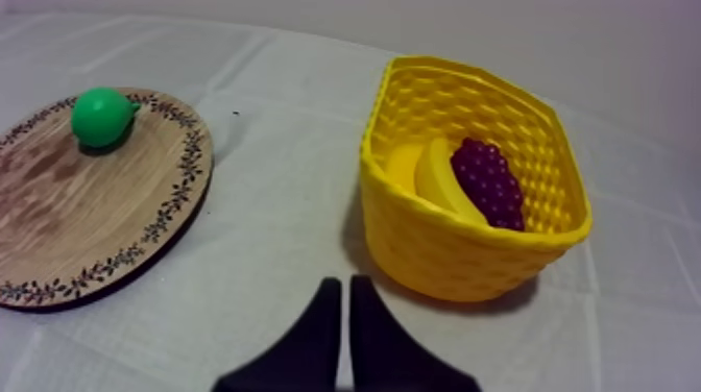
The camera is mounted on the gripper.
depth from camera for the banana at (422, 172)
Looks like 38.3 cm.
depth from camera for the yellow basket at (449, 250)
Looks like 25.2 cm.
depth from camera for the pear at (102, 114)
Looks like 32.4 cm.
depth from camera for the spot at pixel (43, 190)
Looks like 31.2 cm.
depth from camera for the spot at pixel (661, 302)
Looks like 34.3 cm.
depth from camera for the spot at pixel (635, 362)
Looks like 28.9 cm.
